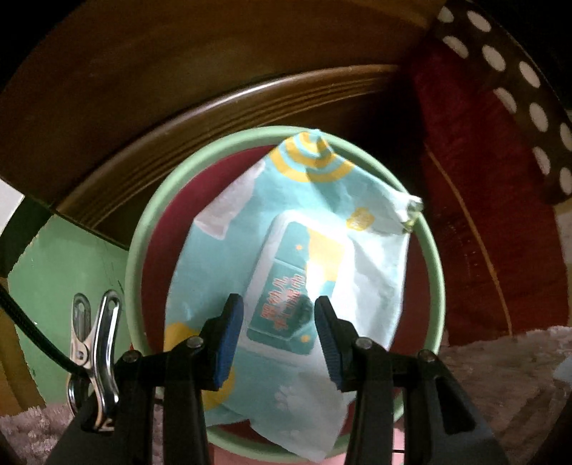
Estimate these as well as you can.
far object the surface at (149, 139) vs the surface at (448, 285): the surface at (448, 285)
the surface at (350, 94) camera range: 183 millimetres
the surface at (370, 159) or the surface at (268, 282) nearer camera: the surface at (268, 282)
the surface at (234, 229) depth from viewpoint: 127 millimetres
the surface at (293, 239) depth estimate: 134 millimetres
